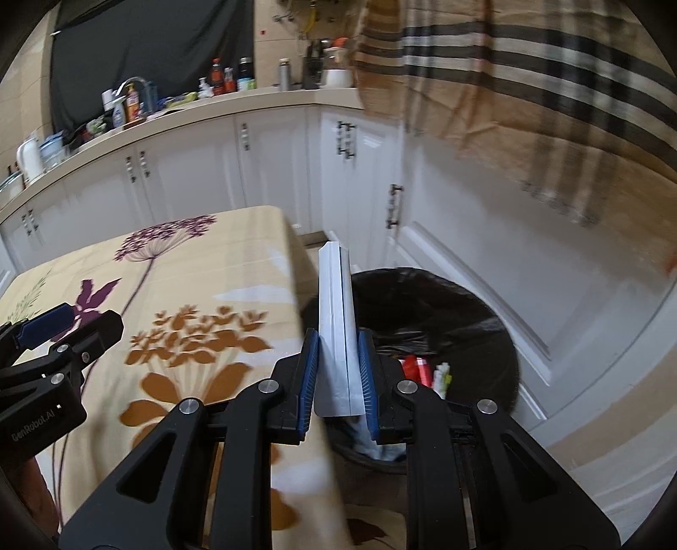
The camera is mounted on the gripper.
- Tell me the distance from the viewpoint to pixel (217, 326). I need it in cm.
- 19.7 cm
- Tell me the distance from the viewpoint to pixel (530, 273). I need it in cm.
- 31.0 cm
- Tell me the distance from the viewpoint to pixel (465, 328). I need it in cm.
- 32.5 cm
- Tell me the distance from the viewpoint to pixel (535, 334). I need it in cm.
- 31.5 cm
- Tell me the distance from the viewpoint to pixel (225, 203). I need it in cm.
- 103.8 cm
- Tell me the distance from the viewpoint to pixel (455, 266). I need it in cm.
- 47.6 cm
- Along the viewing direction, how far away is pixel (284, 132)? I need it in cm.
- 94.3 cm
